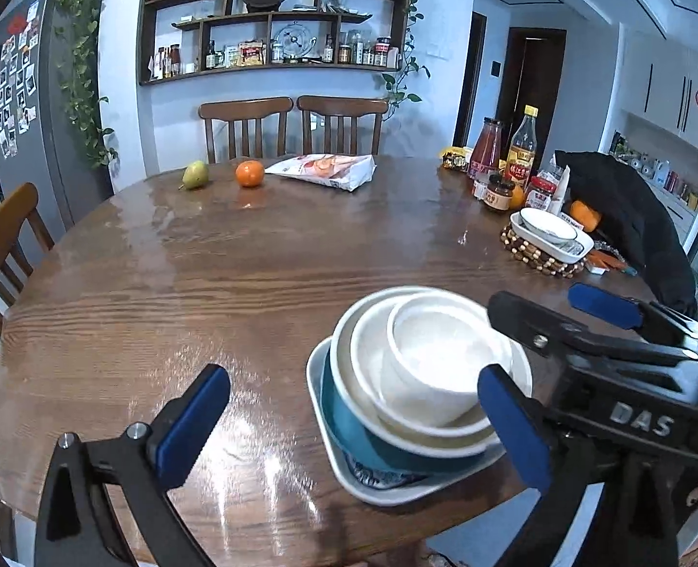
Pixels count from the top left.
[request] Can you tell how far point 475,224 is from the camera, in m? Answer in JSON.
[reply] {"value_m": 0.492}
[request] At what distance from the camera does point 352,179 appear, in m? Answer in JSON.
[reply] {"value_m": 0.530}
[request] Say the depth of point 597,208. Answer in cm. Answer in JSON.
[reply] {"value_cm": 48.2}
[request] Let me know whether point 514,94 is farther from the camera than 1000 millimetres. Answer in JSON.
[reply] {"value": true}
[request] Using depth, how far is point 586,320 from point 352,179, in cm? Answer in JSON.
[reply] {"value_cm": 45.8}
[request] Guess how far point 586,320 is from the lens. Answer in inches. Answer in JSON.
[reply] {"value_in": 12.2}
